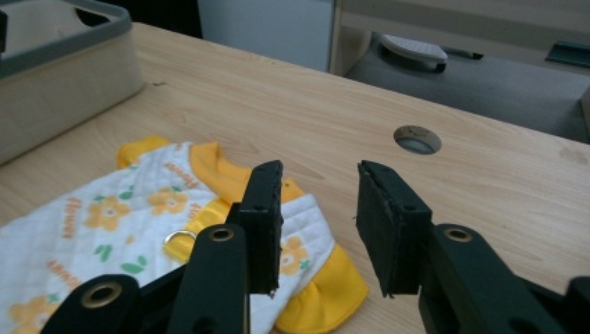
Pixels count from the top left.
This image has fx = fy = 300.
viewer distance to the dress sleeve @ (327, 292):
18.7 cm.
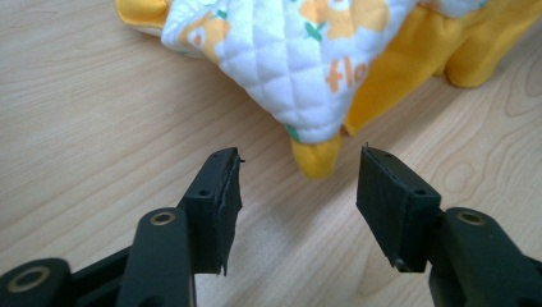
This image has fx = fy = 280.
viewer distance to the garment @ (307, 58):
9.9 cm.
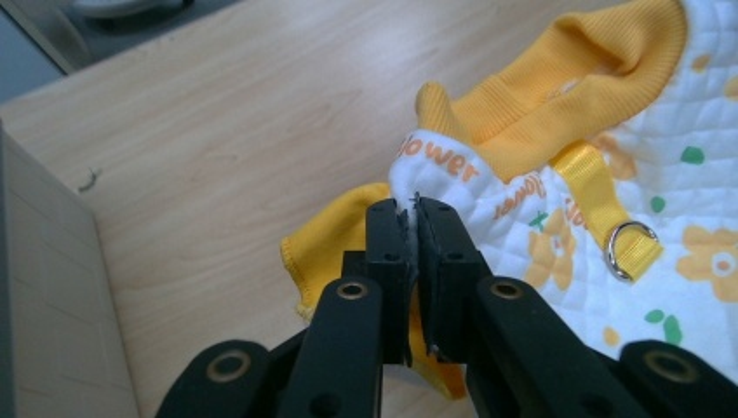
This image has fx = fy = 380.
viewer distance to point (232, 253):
20.9 cm.
